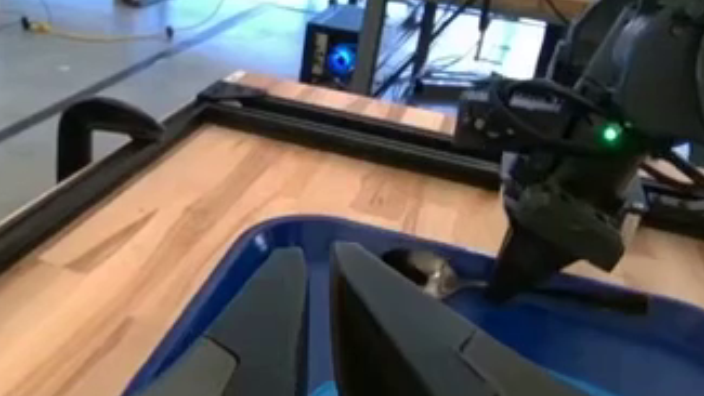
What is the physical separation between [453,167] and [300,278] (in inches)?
24.35

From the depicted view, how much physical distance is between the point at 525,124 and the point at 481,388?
1.262 feet

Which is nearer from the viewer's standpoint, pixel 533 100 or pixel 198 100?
pixel 533 100

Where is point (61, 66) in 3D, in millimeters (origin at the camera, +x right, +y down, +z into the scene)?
(-1473, -668, 3365)

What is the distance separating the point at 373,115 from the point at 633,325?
38.1cm

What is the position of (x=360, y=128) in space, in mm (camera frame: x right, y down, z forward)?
(6, -74, 752)

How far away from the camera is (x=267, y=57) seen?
12.838ft

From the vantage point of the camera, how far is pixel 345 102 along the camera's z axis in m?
0.842

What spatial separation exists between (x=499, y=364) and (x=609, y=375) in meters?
0.436

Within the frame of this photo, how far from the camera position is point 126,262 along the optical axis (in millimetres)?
486

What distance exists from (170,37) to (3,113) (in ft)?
4.740

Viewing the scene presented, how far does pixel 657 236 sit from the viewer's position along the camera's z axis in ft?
2.170

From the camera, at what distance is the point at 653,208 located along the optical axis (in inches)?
26.54

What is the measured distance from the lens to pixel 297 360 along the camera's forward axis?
71mm

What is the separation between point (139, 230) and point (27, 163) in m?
2.146

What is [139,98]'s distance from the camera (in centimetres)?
313.4

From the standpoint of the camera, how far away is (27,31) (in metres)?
3.787

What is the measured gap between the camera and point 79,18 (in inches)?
157.40

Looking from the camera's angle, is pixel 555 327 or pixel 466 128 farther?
pixel 555 327

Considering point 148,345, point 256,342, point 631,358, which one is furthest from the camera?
point 631,358

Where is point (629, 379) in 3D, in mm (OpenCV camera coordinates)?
(169, 112, 471)

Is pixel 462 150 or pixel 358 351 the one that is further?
pixel 462 150

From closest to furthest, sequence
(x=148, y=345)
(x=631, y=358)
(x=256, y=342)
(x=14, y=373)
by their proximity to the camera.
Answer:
1. (x=256, y=342)
2. (x=14, y=373)
3. (x=148, y=345)
4. (x=631, y=358)
